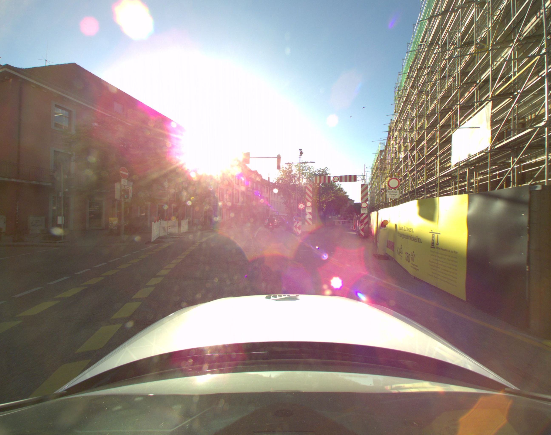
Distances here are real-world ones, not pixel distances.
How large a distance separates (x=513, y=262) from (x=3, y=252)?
15.9 metres

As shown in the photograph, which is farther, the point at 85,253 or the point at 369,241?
the point at 369,241

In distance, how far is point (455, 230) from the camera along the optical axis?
405 cm

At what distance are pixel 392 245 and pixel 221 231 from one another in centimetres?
1605

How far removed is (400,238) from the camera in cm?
666

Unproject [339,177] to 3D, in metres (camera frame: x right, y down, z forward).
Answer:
(5.58, -3.58, 19.24)

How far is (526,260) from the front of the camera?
2846 millimetres

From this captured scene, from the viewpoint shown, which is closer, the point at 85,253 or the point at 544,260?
the point at 544,260

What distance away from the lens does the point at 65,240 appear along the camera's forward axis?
10.8m

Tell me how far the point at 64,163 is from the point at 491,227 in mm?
25748

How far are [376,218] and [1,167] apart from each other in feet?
84.5

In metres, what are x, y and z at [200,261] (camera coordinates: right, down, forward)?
(-2.60, 1.45, 6.76)

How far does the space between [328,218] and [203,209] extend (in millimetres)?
22366

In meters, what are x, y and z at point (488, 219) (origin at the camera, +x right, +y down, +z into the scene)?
(3.40, 0.05, 3.35)

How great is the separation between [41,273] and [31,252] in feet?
16.9

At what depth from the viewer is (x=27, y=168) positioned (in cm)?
1497

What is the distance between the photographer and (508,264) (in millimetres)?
3088

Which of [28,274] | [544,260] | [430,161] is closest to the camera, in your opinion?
[544,260]

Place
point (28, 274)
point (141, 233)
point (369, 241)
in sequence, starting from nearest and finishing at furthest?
point (28, 274) → point (369, 241) → point (141, 233)

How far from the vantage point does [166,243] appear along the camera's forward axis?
35.3 ft

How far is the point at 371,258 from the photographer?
7622 millimetres

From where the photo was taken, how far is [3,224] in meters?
14.0
